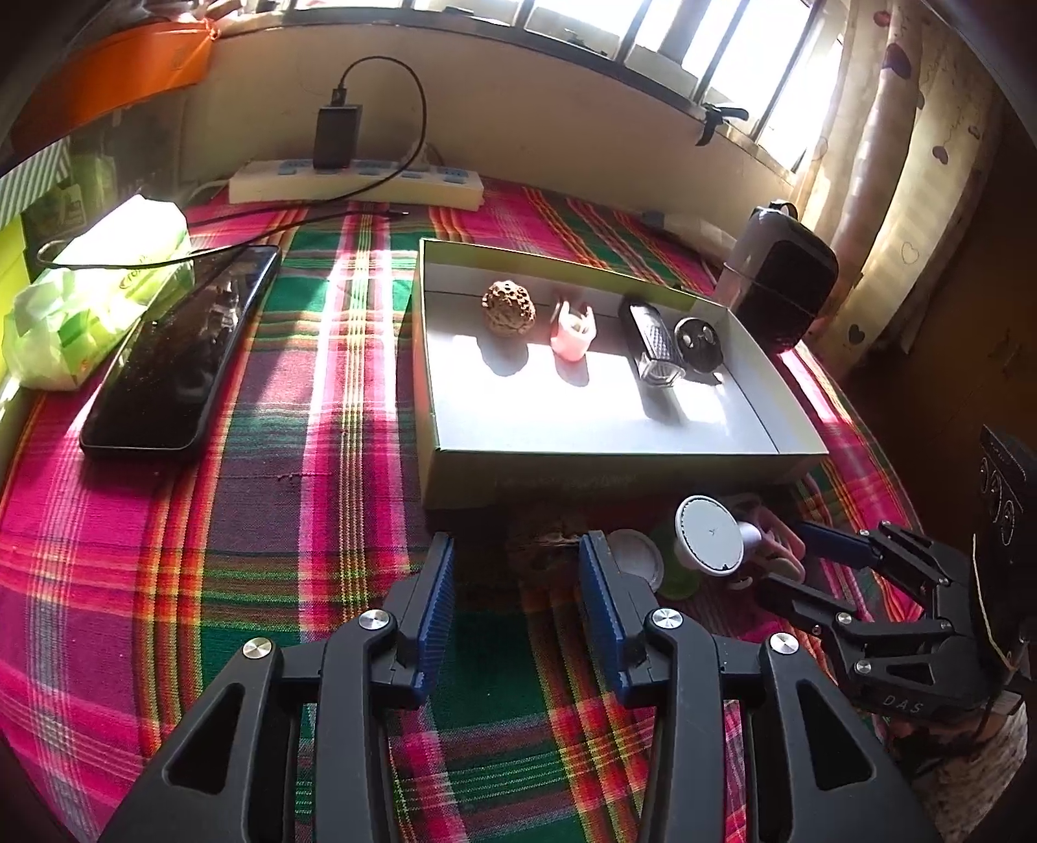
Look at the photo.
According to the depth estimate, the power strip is 10.5 inches from the camera.
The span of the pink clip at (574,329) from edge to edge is 1.0 inches.
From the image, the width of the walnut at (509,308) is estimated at 1.0 inches.
